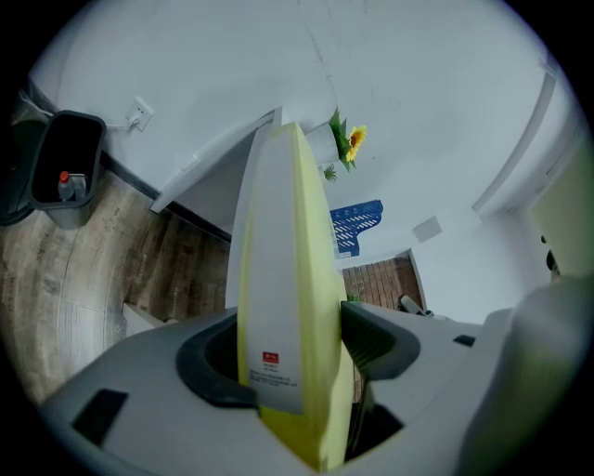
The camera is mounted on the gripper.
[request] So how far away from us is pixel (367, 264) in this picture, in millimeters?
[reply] 1255 mm.
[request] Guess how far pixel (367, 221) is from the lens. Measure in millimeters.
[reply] 705 mm.
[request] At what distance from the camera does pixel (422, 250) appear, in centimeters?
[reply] 96.5 cm.
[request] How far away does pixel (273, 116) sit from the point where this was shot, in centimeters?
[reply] 30.6 cm.
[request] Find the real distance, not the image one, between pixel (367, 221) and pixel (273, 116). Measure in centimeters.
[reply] 64.1 cm.
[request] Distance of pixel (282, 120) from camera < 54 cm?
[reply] Yes.
